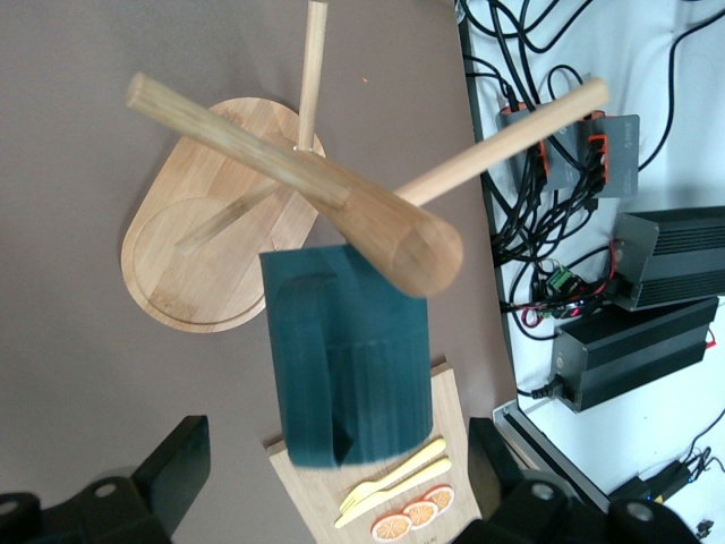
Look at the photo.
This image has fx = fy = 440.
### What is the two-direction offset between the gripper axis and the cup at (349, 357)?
right 4 mm, up 30 mm

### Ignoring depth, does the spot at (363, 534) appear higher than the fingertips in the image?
no

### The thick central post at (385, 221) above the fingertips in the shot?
yes

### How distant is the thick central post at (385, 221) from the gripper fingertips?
~86 mm

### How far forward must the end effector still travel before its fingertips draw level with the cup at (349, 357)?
~9 mm

